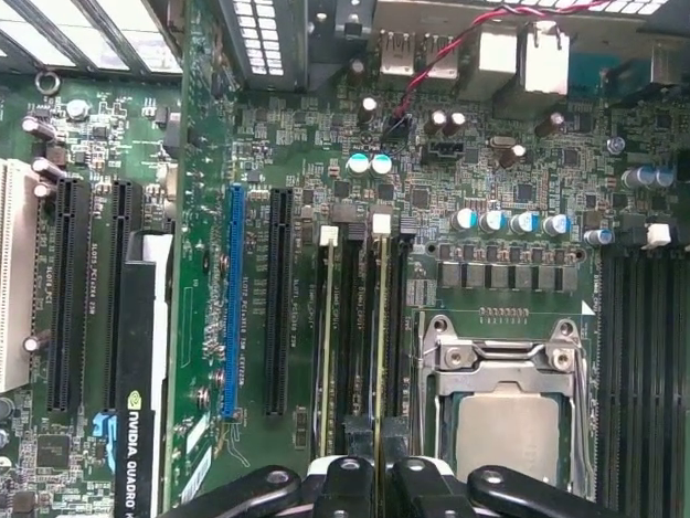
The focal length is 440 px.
If you stretched a string from the processor socket at x=503, y=421 straight to the white latch at x=382, y=225, how long would it be?
A) 164 millimeters
B) 55 millimeters
C) 95 millimeters
Answer: C
If you stretched a string from the spot at x=170, y=415 straight to the spot at x=556, y=266, how long would it be?
A) 93 millimeters
B) 160 millimeters
Answer: B
If you stretched a string from the spot at x=373, y=451 straight to the spot at x=380, y=112, how long would it be?
A) 228 millimeters
B) 76 millimeters
C) 131 millimeters
D) 396 millimeters
Answer: C
If you stretched a string from the spot at x=333, y=305 straight to the spot at x=322, y=136, how long would it be?
A) 71 millimeters
B) 742 millimeters
C) 155 millimeters
D) 339 millimeters
Answer: A
